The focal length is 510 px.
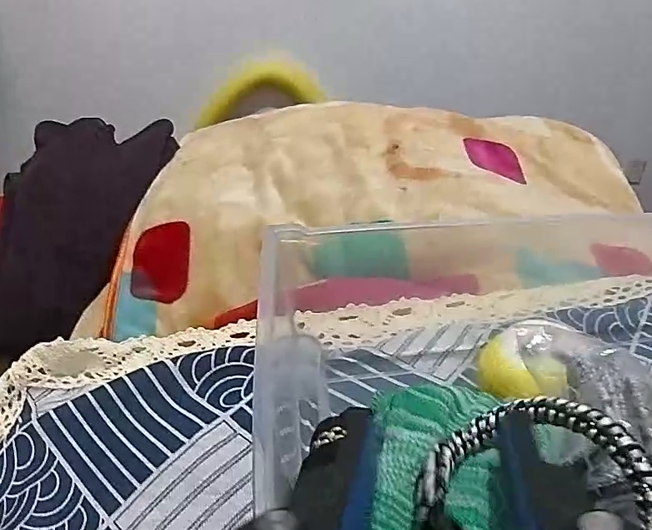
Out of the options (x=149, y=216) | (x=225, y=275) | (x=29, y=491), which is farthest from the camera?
(x=149, y=216)

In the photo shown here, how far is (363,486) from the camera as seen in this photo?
0.308 feet

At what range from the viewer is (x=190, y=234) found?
0.552m

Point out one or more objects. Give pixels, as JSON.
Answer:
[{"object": "black-and-white cord", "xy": [574, 427]}]

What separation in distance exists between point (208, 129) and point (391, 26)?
0.817 meters

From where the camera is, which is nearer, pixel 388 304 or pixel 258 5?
pixel 388 304

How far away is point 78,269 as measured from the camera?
0.550 meters

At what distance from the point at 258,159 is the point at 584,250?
1.612 feet

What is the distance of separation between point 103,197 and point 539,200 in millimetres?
558

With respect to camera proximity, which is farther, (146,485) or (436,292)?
(436,292)

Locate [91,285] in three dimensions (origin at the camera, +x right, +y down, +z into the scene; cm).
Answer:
(-27.5, 1.9, 55.1)

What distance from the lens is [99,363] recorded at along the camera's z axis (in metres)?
0.258

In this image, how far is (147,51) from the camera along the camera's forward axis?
131.9 centimetres

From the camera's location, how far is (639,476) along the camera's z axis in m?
0.092

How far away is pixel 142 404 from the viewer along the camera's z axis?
0.769 feet

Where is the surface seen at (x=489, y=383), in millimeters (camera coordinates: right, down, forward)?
(64, 47, 193)

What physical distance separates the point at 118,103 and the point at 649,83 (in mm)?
1710

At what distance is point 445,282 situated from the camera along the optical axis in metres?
0.230
